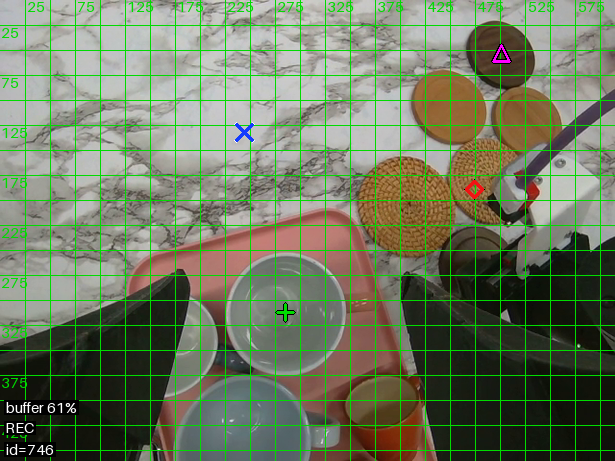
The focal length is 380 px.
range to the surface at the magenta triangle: 18 in.
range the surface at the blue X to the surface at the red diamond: 10 in.
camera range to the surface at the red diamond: 16 in.
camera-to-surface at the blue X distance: 15 in.
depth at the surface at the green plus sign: 12 in.
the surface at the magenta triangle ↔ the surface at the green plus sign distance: 16 in.
